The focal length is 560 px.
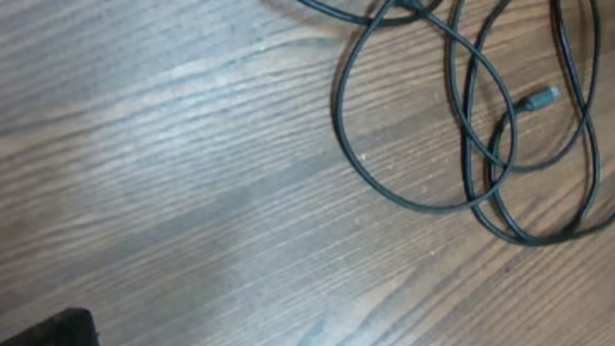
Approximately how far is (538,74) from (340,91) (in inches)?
6.17

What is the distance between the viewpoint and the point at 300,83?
1.066ft

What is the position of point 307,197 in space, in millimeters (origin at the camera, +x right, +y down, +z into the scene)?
(1, 14, 331)

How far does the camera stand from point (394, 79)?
1.126 ft

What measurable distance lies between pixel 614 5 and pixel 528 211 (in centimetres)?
17.6

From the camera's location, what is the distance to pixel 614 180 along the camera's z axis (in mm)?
407

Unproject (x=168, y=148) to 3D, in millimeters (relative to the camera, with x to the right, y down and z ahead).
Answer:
(-72, -13, 305)

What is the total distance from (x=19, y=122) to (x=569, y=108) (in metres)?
0.35

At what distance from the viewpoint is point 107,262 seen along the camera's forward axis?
30.0 cm

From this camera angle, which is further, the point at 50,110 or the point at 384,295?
the point at 384,295

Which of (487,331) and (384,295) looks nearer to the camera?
(384,295)

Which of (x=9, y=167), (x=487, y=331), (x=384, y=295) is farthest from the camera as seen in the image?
(x=487, y=331)

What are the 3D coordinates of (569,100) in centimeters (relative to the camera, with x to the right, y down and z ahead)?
(19.4, -5.4, 38.9)

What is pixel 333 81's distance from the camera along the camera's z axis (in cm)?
33.1

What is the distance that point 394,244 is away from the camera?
35.1 cm

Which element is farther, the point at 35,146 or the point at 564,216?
the point at 564,216

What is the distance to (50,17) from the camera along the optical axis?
28.4 cm

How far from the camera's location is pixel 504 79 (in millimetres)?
370

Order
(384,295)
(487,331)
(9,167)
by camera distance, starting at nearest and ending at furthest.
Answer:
(9,167) < (384,295) < (487,331)

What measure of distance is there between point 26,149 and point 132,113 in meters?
0.05

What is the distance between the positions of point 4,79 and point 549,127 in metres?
0.33

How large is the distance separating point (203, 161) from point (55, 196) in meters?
0.07

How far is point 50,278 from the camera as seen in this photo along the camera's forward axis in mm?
293
